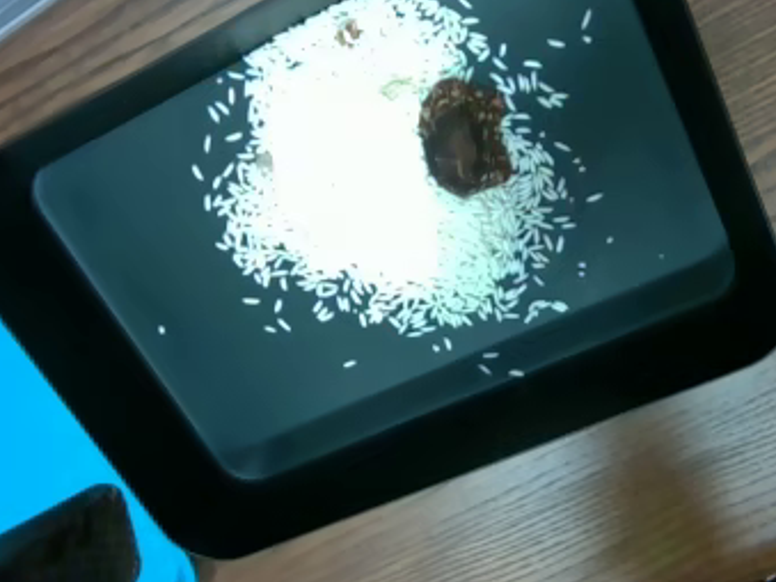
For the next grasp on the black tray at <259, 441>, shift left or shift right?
left
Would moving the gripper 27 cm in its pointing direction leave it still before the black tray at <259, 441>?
no
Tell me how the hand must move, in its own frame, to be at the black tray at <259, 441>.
left: 10.5 cm, down: 14.8 cm and forward: 20.2 cm
